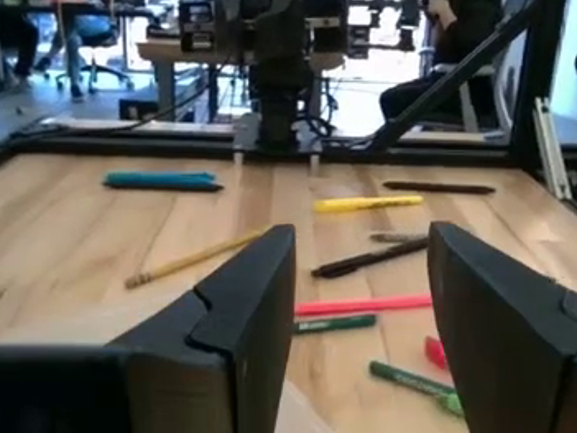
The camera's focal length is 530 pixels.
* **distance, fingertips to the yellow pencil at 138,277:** 38.7 centimetres
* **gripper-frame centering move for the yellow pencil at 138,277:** left 16.1 centimetres, down 19.5 centimetres
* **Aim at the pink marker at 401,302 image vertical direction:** down
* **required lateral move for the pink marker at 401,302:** right
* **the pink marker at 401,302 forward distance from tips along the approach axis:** 27.6 centimetres
